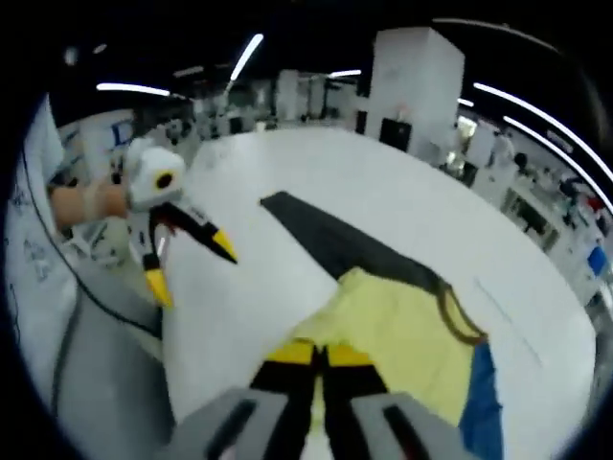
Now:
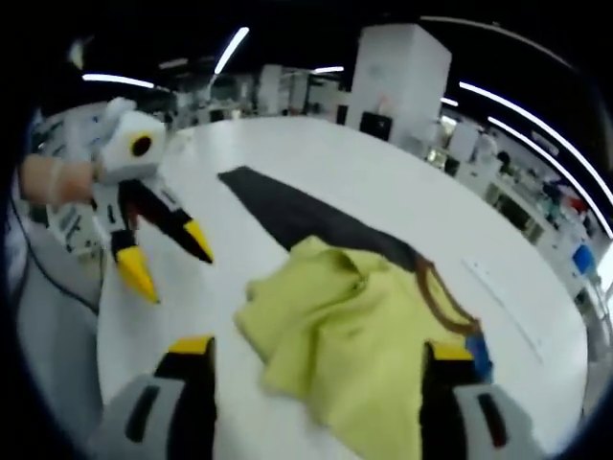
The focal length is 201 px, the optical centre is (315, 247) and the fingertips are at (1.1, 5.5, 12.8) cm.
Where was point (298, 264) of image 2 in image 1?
[346, 293]
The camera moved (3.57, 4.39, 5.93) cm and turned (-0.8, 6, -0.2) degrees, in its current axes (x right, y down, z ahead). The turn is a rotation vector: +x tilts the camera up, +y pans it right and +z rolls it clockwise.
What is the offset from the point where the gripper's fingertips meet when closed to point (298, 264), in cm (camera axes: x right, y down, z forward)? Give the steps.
In image 1: (346, 293)
Lens distortion: small
Without the rotation = (346, 293) rotated by (0.8, -6, 0.2) degrees = (325, 290)
Shift in x = 325 - 298 = 27 px
Pixels from centre = 325 - 315 = 10 px
Depth = (focal length · move right - pixels from centre · move ahead) / shift = (201 · 3.57 - 10 · 5.93) / 27 = (717.57 - 59.3) / 27 = 658.27 / 27 = 24.4 cm
Right of the camera = (x - centre x) · depth / focal length = (298 - 315) · 24.4 / 201 = -2.1 cm
Down from the camera = (y - centre y) · depth / focal length = (264 - 247) · 24.4 / 201 = 2.1 cm
From the fingertips = (right, down, depth) - fingertips = (-2.1, 2.1, 24.4) - (1.1, 5.5, 12.8) = (-3.2, -3.4, 11.6) cm
Would the fingertips close on that exact spot? no
